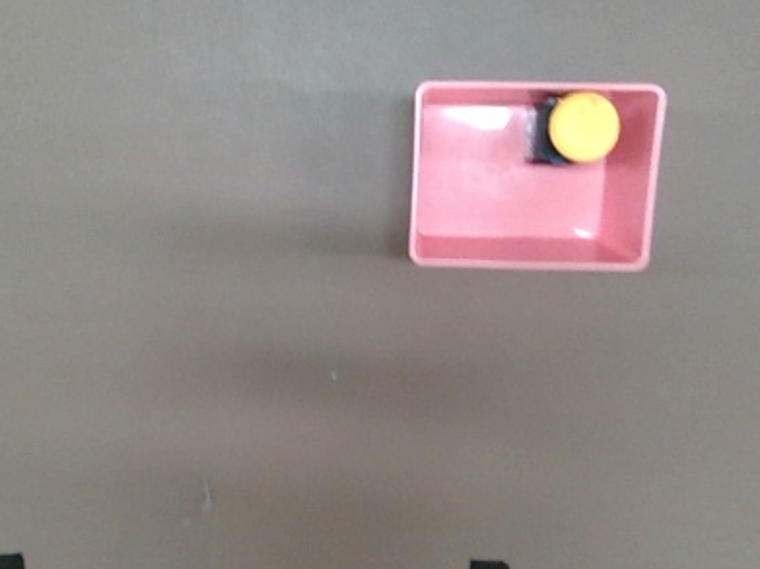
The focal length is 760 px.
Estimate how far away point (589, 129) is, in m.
0.45
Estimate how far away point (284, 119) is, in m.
0.52
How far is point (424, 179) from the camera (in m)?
0.52
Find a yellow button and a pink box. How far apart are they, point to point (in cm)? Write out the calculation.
Yellow button: at (582, 119), depth ≈ 44.8 cm
Pink box: at (486, 206), depth ≈ 51.6 cm
Offset in the image plane ≈ 5.9 cm
Depth offset = 51.6 − 44.8 = 6.8 cm
Total distance = √(offset in the image plane² + depth offset²) = √(5.9² + 6.8²) = 9.0 cm
